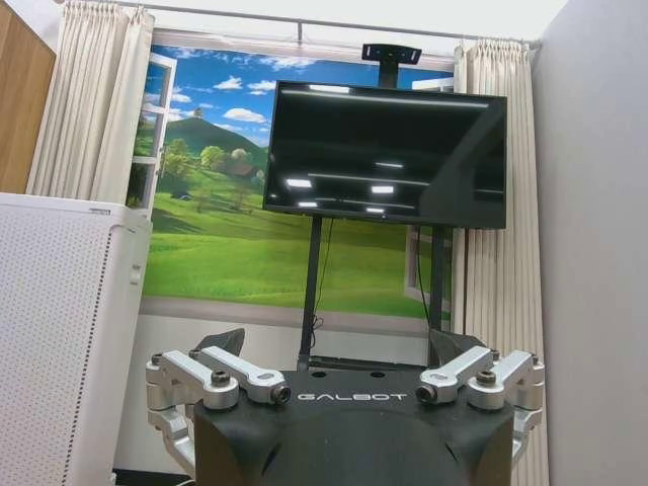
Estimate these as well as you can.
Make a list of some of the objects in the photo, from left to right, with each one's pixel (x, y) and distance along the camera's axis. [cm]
- white perforated cabinet: [72, 271], 126.5 cm
- cream curtain: [84, 147], 169.5 cm
- landscape wall mural: [214, 239], 178.2 cm
- black flat-screen television: [338, 151], 159.9 cm
- black TV stand: [389, 57], 175.3 cm
- cream curtain: [496, 300], 162.9 cm

